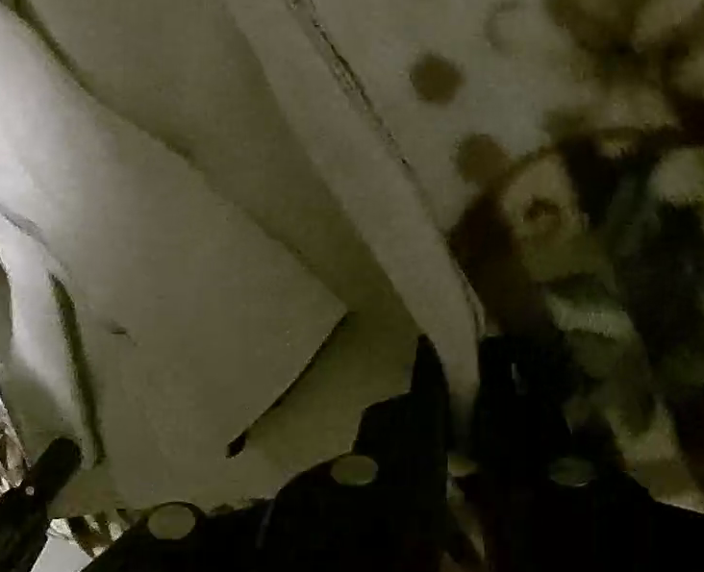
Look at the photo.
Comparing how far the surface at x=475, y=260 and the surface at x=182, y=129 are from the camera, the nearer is the surface at x=475, y=260.
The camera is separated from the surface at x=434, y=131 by 104 mm.
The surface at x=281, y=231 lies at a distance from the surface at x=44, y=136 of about 88 mm.
